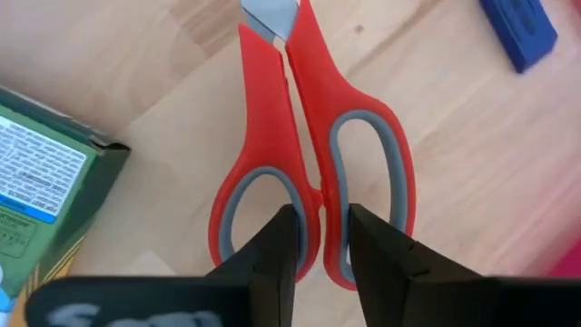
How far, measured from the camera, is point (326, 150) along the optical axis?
0.094m

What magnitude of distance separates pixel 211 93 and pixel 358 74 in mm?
69

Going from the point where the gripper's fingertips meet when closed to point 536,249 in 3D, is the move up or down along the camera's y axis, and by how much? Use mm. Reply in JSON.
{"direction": "down", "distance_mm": 27}

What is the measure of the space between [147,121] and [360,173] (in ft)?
0.331

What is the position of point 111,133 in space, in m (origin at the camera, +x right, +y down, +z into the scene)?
(-0.079, -0.014, 0.127)

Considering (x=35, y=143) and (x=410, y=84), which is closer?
(x=35, y=143)

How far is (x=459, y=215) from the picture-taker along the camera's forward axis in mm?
153

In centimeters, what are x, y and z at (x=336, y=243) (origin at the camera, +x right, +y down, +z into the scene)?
(1.5, 2.7, 10.0)

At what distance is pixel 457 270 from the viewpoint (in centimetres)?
6.1

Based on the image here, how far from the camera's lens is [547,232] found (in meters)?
0.161

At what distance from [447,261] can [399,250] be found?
0.010m

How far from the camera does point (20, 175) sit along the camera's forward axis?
0.323ft

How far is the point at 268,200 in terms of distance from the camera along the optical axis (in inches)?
5.44

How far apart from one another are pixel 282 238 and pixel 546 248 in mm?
169

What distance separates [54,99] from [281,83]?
0.335 ft

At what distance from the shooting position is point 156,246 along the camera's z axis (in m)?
0.133

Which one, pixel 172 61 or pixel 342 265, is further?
pixel 172 61

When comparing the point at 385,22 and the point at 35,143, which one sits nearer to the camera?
the point at 35,143

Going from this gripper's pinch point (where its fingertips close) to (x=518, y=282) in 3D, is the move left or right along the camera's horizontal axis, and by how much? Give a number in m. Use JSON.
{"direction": "right", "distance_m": 0.016}

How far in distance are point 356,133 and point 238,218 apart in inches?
2.71

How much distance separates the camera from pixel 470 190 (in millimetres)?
152

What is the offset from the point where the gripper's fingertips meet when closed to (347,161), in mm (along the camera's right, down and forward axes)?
(16, -21, 33)

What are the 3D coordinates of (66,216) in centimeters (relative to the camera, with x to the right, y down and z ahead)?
(-8.0, 1.8, 10.3)

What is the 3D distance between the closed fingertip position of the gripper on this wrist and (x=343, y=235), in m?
0.013

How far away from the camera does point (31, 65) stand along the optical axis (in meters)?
0.121
